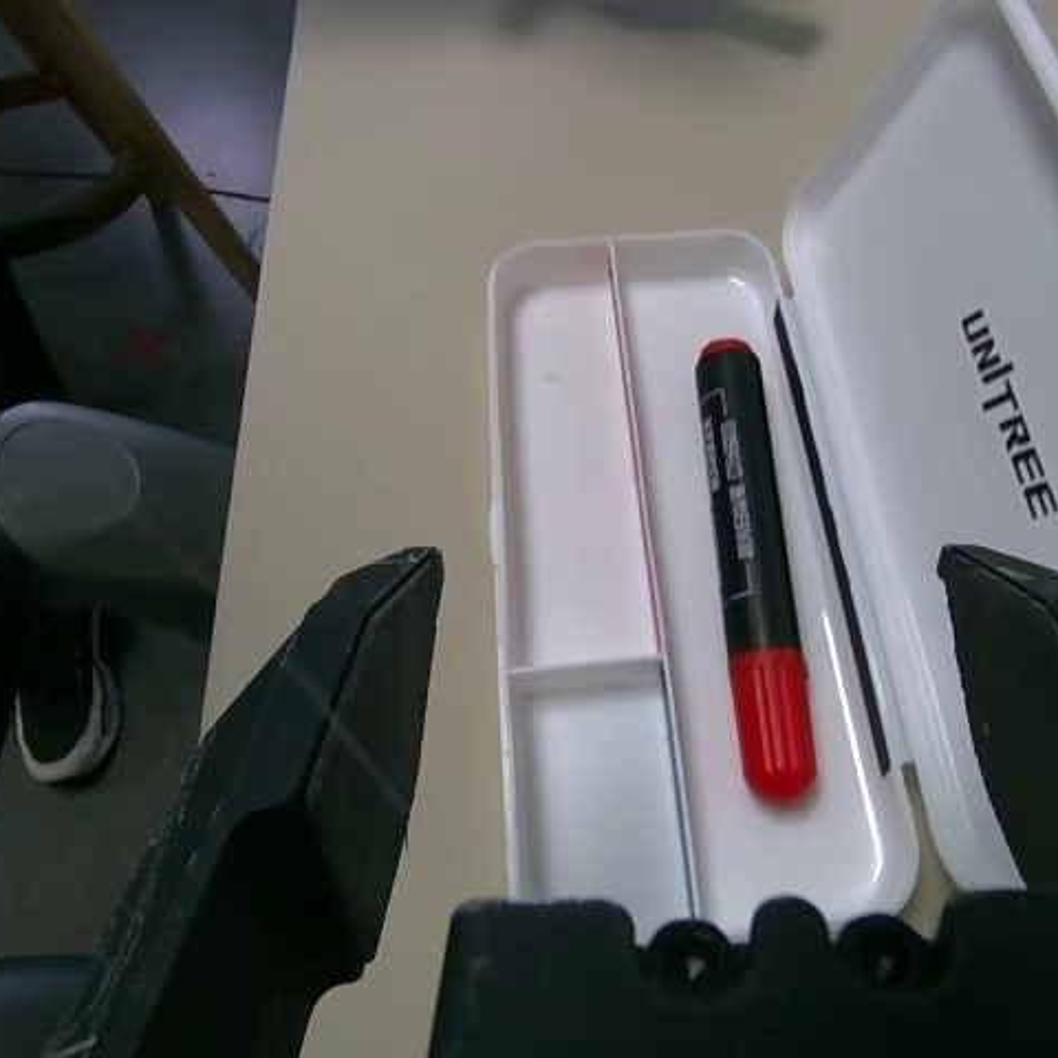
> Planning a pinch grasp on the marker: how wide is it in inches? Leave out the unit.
0.6
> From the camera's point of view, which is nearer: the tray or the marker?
marker
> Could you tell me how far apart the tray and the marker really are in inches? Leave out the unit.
2.7
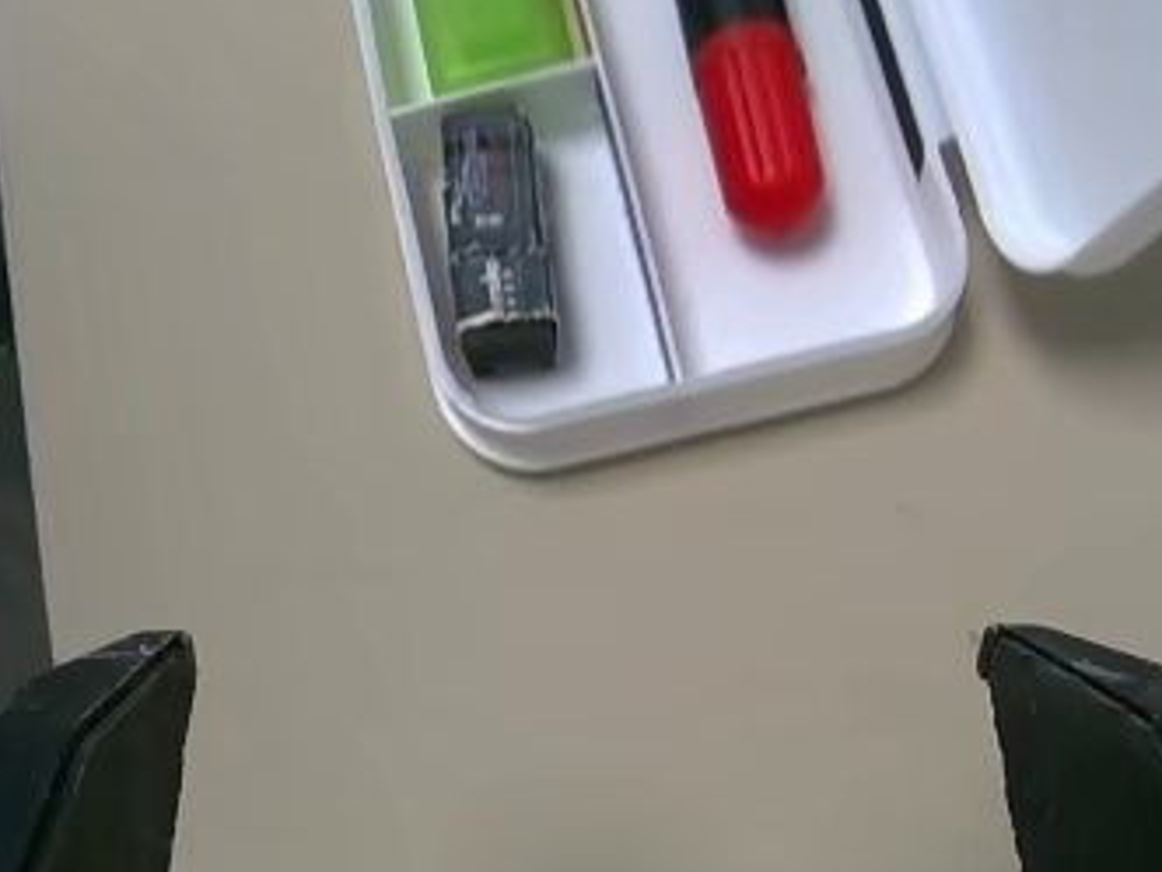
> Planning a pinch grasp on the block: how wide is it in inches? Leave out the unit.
0.7
